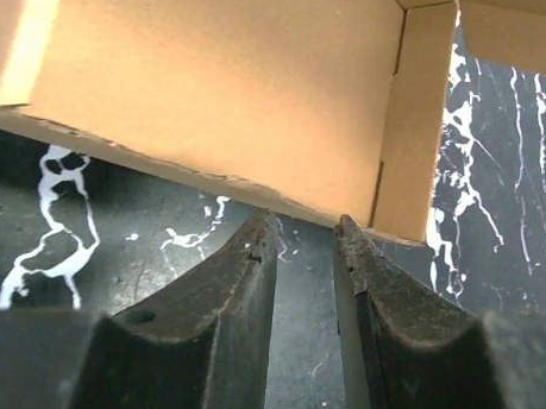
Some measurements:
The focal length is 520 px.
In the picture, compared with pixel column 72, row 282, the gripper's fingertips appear higher.
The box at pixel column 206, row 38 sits 7.2 in from the camera.
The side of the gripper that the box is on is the left.
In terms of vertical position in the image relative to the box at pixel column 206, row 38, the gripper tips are further down.
